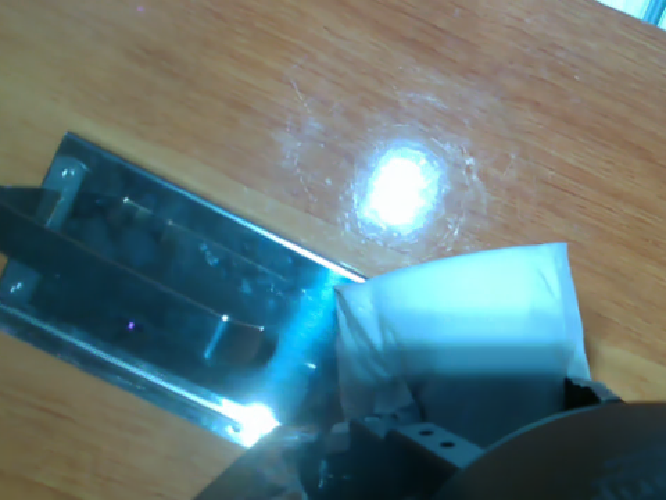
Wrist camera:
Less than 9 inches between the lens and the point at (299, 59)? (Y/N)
N.
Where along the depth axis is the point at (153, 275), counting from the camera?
13.1 inches.
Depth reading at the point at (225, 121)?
13.3 inches.
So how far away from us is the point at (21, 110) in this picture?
13.6 inches.
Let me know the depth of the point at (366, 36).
13.2 inches.
